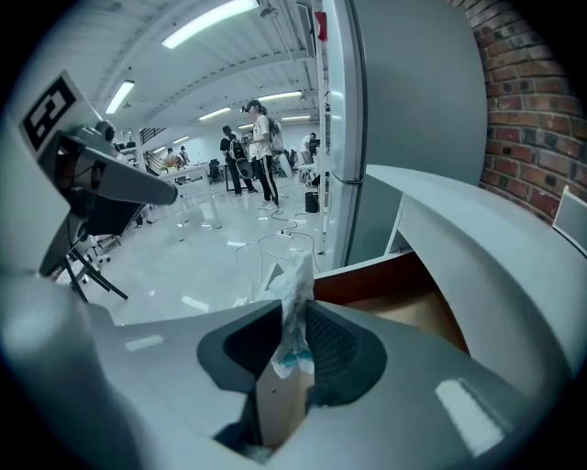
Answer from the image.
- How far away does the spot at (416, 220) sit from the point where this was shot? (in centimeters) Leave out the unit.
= 14.0
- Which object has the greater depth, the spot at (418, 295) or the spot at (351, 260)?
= spot at (351, 260)
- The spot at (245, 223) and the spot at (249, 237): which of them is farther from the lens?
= spot at (245, 223)
